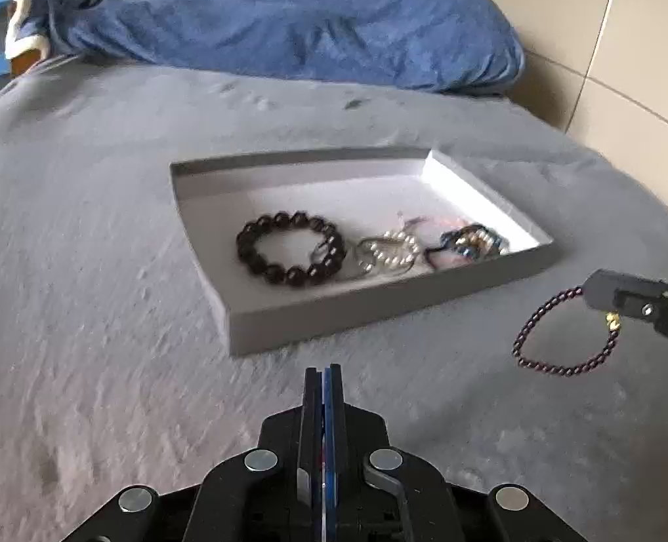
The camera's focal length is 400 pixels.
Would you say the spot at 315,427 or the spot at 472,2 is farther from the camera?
spot at 472,2
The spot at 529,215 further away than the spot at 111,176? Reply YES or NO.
YES.
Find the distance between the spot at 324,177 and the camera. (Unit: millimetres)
398
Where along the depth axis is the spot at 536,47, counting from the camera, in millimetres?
1475
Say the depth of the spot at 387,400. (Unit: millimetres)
214
